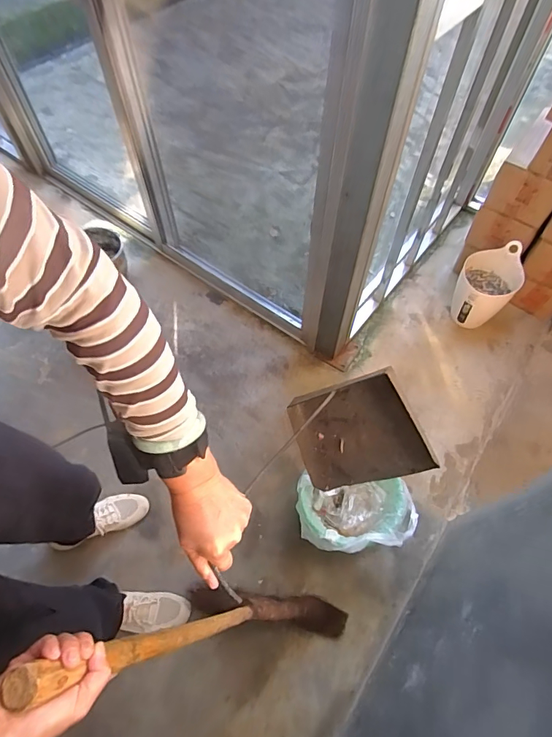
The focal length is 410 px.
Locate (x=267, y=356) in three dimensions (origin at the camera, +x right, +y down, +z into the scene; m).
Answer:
(-0.028, -0.041, 1.535)

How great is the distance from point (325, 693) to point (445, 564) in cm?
44.2

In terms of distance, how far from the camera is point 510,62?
1.586m

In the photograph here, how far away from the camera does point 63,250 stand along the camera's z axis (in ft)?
0.908

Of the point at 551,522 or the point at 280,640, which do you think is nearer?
the point at 551,522

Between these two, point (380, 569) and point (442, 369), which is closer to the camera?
point (380, 569)

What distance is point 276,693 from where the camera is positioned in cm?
98.1

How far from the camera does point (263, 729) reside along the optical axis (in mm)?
967

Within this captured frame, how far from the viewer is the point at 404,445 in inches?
33.59

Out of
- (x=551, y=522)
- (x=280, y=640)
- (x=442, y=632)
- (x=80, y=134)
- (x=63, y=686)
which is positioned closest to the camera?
(x=63, y=686)

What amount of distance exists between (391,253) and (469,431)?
747mm

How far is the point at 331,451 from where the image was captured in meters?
0.939

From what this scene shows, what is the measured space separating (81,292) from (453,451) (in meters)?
1.282

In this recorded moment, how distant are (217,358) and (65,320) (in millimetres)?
1243

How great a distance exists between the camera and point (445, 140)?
2198mm

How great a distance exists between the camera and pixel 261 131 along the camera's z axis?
237.4cm

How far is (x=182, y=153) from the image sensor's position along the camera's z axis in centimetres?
228.6

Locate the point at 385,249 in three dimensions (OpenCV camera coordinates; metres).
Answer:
(0.506, -0.538, 1.900)

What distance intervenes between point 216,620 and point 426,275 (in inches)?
59.12

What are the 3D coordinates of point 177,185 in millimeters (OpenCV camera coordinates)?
(-485, -896, 2125)

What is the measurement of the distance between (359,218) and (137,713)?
131.9 cm

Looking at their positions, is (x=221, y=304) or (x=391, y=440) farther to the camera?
(x=221, y=304)

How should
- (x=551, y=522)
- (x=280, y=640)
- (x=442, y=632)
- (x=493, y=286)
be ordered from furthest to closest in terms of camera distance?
(x=493, y=286) > (x=280, y=640) > (x=442, y=632) > (x=551, y=522)
